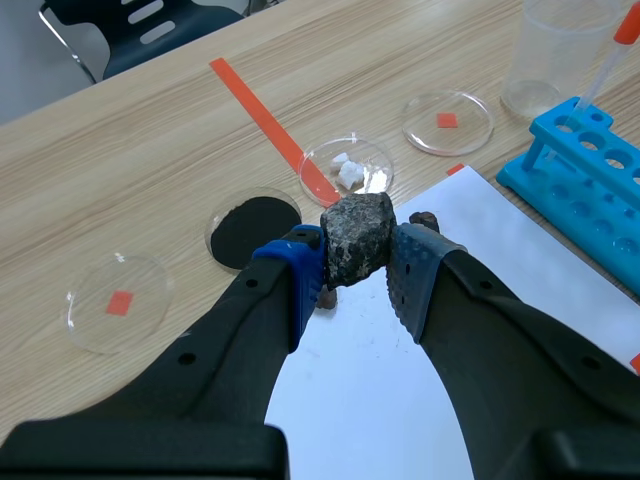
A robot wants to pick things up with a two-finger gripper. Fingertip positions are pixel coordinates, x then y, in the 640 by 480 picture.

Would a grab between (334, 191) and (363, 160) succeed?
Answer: Yes

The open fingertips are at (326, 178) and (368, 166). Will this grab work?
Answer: Yes

